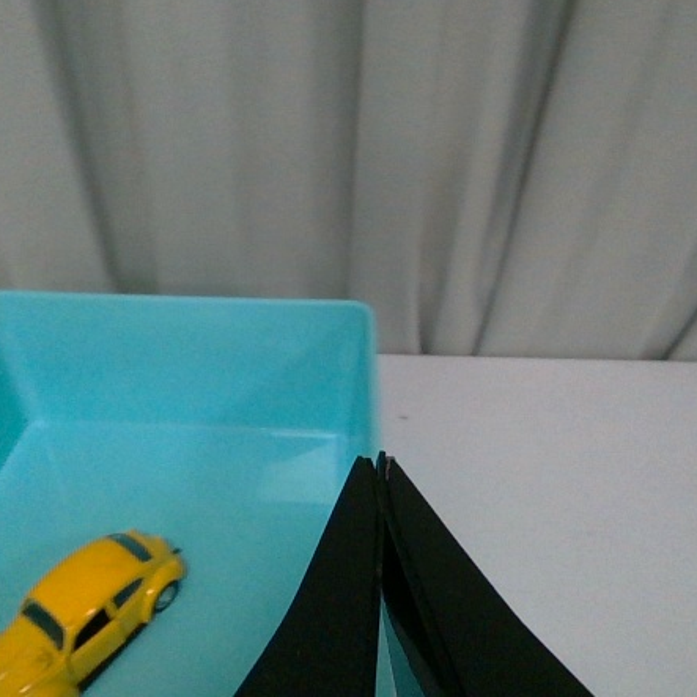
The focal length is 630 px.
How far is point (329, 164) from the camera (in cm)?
39.1
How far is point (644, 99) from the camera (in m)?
0.35
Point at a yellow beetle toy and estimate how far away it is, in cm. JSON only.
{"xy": [76, 617], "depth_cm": 26.6}
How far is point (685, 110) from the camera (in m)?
0.35
